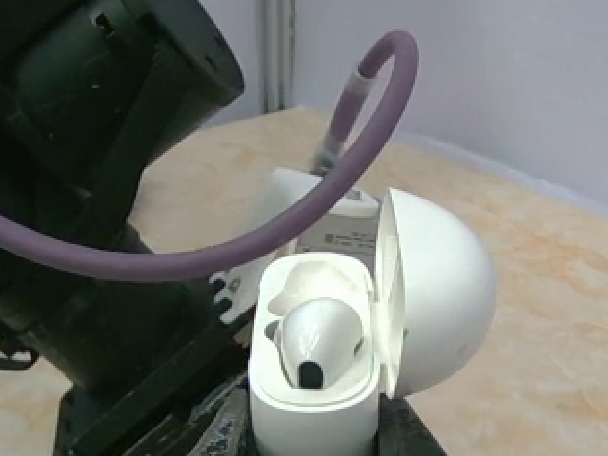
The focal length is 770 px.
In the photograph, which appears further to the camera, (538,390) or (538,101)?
(538,101)

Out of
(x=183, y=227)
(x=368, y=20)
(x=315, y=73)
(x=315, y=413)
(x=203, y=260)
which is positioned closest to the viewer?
(x=315, y=413)

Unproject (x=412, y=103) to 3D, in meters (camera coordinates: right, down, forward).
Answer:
(0.120, -0.137, 0.864)

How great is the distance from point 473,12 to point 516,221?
0.730ft

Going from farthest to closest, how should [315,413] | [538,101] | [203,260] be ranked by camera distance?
[538,101]
[203,260]
[315,413]

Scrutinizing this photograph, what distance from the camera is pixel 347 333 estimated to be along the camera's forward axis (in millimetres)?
118

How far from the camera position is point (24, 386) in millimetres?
461

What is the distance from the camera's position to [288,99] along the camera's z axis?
39.60 inches

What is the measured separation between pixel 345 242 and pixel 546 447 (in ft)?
0.681

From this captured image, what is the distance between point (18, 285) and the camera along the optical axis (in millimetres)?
261

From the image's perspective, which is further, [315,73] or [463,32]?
[315,73]

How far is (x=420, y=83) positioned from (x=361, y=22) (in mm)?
103

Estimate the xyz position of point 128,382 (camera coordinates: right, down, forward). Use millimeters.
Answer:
(-63, 56, 279)

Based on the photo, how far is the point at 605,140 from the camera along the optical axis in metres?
0.686

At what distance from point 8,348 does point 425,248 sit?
8.33 inches

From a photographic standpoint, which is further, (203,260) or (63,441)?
(63,441)

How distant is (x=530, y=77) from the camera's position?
0.732 meters

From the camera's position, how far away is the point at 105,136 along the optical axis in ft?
0.799

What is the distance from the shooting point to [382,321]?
0.122 metres

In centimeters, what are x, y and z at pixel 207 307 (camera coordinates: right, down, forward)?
(-3.5, 3.0, 28.5)

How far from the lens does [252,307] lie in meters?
0.278

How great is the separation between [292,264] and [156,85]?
0.111 meters

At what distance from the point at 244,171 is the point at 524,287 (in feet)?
1.043
